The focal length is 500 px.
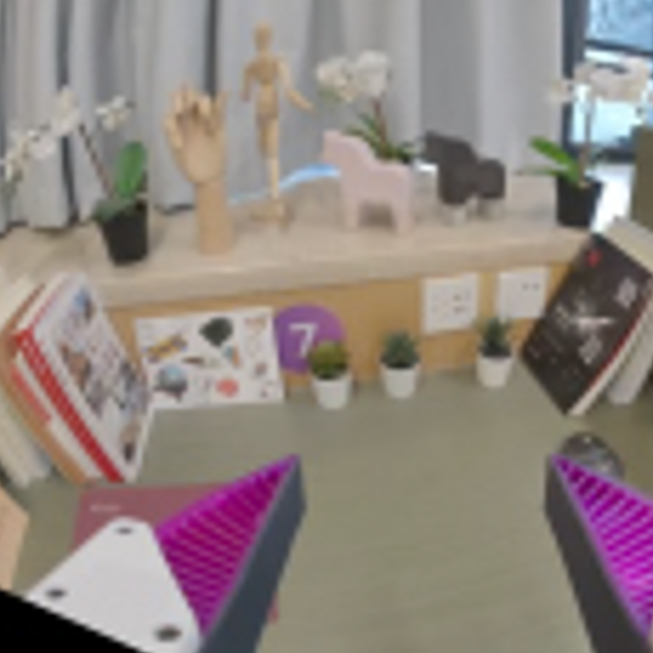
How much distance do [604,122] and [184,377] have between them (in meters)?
1.327

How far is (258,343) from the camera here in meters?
0.734

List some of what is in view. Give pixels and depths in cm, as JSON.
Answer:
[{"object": "shelf", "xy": [320, 281], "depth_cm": 70.6}]

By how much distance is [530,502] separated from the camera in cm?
54.6

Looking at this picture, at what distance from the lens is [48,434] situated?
1.871 ft

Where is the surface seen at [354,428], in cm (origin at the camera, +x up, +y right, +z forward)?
(-14.6, 3.7, 70.2)

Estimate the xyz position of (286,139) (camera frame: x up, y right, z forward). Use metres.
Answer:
(0.387, -0.093, 0.990)

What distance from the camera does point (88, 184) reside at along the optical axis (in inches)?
34.68

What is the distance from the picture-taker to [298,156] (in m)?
1.023

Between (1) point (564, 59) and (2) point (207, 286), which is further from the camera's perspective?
(1) point (564, 59)

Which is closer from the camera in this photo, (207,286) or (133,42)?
(207,286)

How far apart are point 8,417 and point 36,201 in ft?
1.514

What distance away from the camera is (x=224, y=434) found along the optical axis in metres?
0.711

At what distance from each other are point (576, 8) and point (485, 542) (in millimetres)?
1238

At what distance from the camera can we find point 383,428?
27.36 inches

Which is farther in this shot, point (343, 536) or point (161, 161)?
point (161, 161)

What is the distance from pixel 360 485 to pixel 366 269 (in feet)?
0.979

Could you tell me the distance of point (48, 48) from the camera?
2.280 ft
